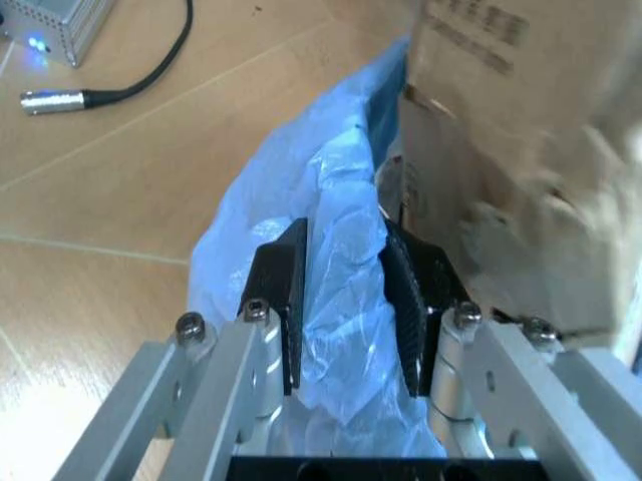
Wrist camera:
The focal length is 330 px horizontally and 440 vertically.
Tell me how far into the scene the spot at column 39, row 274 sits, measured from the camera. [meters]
0.285 m.
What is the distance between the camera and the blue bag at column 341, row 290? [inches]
4.5 in.
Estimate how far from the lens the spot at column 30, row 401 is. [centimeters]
25.3 cm.
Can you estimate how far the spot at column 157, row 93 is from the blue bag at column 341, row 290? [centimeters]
37.4 cm.
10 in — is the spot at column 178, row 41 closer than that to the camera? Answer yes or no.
No.
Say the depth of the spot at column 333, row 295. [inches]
4.5 in.
